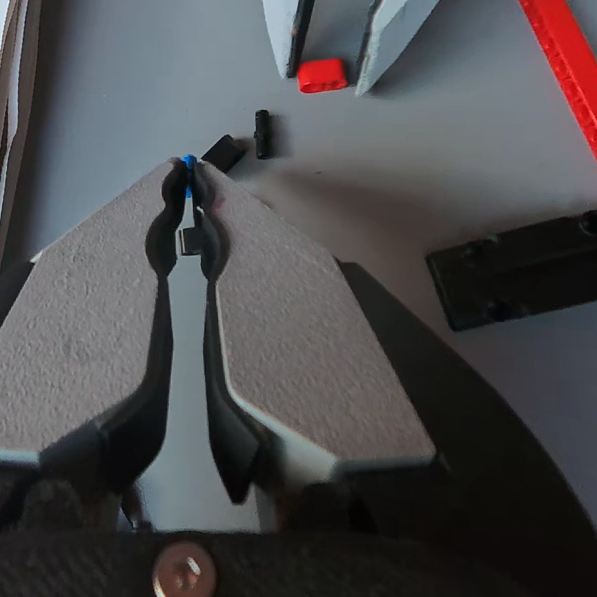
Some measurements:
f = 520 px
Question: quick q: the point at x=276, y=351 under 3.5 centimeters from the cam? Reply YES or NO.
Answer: NO

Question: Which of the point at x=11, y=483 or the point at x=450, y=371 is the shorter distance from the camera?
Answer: point at x=11, y=483

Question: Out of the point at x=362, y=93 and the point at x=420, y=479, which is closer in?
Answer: point at x=420, y=479

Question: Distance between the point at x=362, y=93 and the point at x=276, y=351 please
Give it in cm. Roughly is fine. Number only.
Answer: 12

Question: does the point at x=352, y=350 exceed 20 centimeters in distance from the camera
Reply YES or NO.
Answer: NO

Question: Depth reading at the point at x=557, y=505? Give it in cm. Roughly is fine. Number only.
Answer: 7

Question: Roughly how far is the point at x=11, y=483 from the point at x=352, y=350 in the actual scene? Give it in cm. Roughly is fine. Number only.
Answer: 5

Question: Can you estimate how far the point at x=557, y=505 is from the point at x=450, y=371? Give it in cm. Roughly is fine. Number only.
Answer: 2

